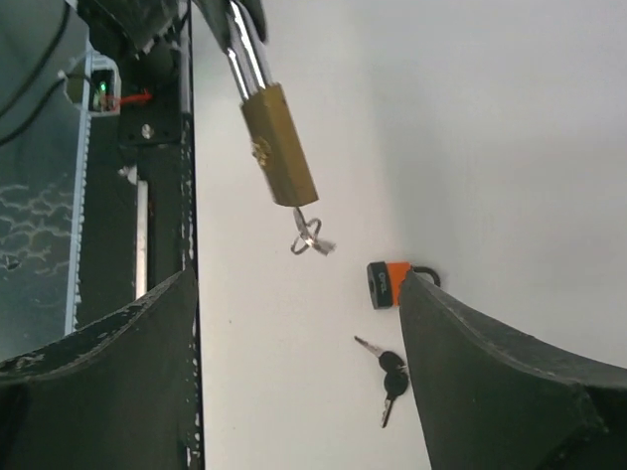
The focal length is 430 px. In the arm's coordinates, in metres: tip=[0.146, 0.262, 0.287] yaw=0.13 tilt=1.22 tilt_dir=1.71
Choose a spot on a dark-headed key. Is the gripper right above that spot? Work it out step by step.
Dark-headed key: pixel (396, 381)
Where the gripper would land: (307, 343)
Error right in the image ≈ 0.084 m
Error up in the image ≈ -0.035 m
Image right, in the arm's axes = (cos(yaw), sin(yaw)) = (cos(0.13), sin(0.13)) = (0.992, 0.130)
Image up, in the arm's axes = (-sin(yaw), cos(yaw)) = (-0.130, 0.992)
Move = error right × image right + error up × image up = 0.084 × (0.992, 0.130) + (-0.035) × (-0.130, 0.992) = (0.088, -0.024) m
Goal = tip + move = (0.146, 0.262) + (0.088, -0.024) = (0.234, 0.238) m
Distance to move = √(0.088² + (-0.024)²) = 0.091 m
Lined up (within 0.02 m)? 0.091 ≥ 0.02, so no
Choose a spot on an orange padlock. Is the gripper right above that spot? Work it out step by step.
Orange padlock: pixel (385, 273)
Where the gripper would land: (307, 343)
Error right in the image ≈ 0.077 m
Error up in the image ≈ 0.066 m
Image right, in the arm's axes = (cos(yaw), sin(yaw)) = (cos(0.13), sin(0.13)) = (0.992, 0.130)
Image up, in the arm's axes = (-sin(yaw), cos(yaw)) = (-0.130, 0.992)
Move = error right × image right + error up × image up = 0.077 × (0.992, 0.130) + 0.066 × (-0.130, 0.992) = (0.068, 0.075) m
Goal = tip + move = (0.146, 0.262) + (0.068, 0.075) = (0.214, 0.337) m
Distance to move = √(0.068² + 0.075²) = 0.101 m
Lined up (within 0.02 m)? 0.101 ≥ 0.02, so no
